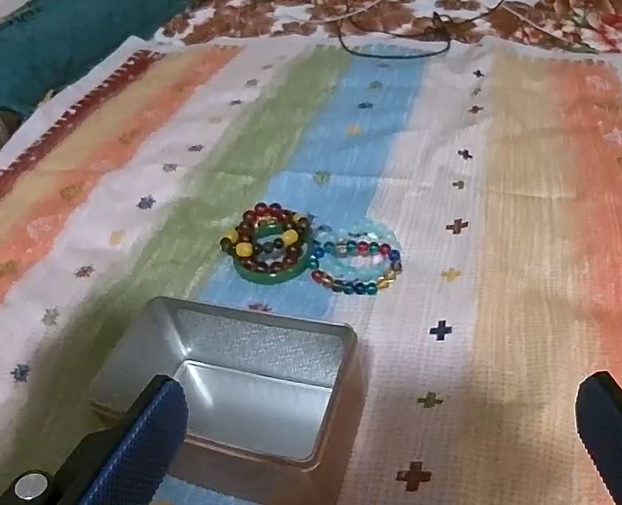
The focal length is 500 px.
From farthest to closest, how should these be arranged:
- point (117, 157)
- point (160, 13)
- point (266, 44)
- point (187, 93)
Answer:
point (160, 13)
point (266, 44)
point (187, 93)
point (117, 157)

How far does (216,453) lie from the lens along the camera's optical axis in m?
0.232

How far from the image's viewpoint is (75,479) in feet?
0.246

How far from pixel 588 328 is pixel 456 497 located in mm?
165

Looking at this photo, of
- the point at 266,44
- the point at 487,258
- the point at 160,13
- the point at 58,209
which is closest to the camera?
the point at 487,258

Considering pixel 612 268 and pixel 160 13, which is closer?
pixel 612 268

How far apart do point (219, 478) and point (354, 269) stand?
19.9 centimetres

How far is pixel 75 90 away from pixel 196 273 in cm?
61.0

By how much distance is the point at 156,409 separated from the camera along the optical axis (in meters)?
0.100

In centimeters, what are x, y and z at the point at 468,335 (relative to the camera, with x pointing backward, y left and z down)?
(-33.1, -10.9, 5.9)

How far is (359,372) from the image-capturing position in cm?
28.6

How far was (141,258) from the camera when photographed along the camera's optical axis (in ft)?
1.474

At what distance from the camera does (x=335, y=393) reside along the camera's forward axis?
24.9cm

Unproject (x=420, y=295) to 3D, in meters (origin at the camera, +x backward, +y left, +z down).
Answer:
(-0.367, -0.082, 0.032)

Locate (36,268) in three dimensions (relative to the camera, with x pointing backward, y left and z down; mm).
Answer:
(-463, 291, 17)

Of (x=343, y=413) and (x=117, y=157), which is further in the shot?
(x=117, y=157)

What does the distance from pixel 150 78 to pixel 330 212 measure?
551 millimetres

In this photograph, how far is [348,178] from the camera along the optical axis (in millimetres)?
496

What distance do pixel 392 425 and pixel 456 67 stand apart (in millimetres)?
558

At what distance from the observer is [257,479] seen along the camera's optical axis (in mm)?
237

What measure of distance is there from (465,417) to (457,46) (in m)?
0.645

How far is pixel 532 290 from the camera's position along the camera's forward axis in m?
0.352

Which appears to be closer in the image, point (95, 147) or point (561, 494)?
point (561, 494)
